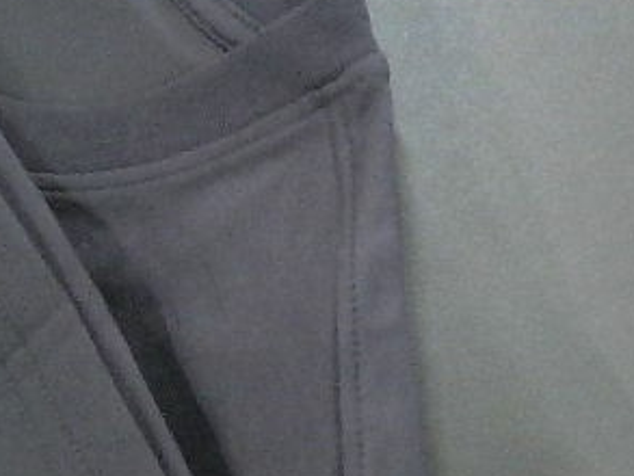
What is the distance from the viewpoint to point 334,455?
0.21 m

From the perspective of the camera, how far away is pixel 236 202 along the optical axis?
0.23m

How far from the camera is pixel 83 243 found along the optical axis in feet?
0.76

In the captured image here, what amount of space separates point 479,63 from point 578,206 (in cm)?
3.9

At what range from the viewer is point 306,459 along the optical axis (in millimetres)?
213

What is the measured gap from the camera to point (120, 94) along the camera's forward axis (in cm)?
23.7

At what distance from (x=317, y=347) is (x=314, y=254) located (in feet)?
0.07

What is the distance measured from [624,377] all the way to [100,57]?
0.460ft

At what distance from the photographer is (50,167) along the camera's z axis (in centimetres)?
23.6

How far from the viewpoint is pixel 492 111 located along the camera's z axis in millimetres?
230

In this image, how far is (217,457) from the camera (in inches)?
8.63

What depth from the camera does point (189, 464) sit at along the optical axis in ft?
0.72

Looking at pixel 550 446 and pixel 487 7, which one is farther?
pixel 487 7

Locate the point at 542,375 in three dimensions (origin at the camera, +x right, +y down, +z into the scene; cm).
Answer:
(4.9, 3.0, 21.7)

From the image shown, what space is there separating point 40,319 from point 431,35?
111 mm

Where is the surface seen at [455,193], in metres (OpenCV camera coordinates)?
(0.031, -0.010, 0.227)

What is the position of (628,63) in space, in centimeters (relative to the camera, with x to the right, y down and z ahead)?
(6.9, -3.8, 22.9)

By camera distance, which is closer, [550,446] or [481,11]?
[550,446]

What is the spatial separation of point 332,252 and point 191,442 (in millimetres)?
53

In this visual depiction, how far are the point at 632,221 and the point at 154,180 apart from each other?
0.352 ft
